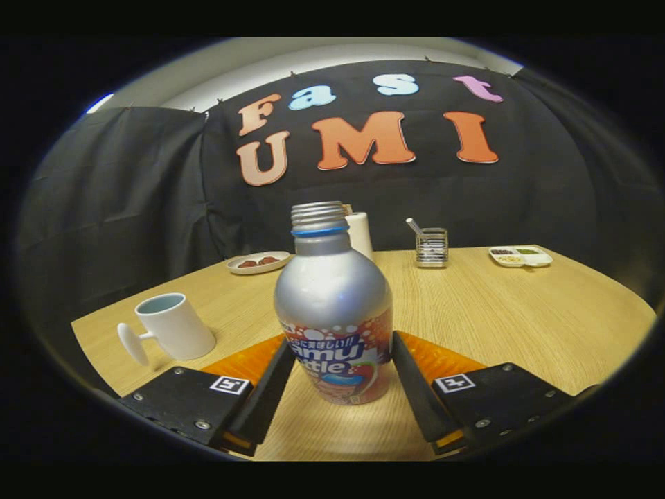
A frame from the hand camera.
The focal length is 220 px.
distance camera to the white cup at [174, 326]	20 cm
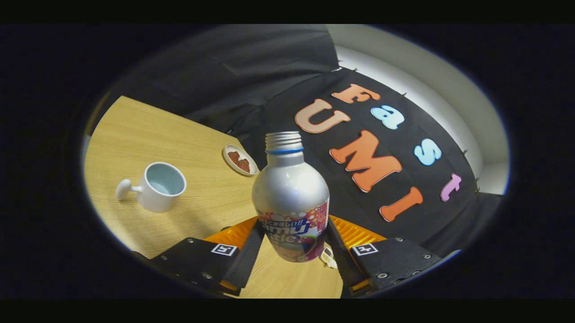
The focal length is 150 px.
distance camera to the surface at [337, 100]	86 cm
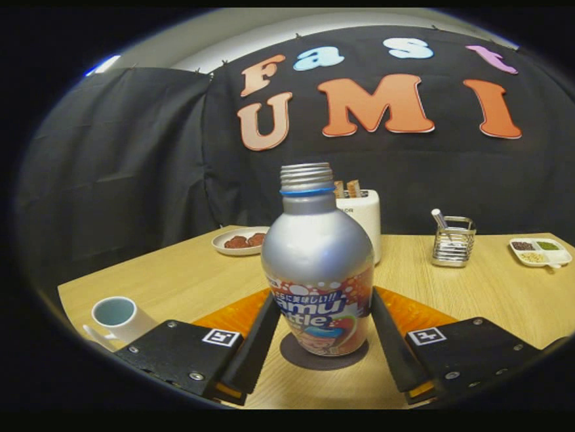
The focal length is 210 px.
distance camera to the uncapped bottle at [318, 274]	10 cm
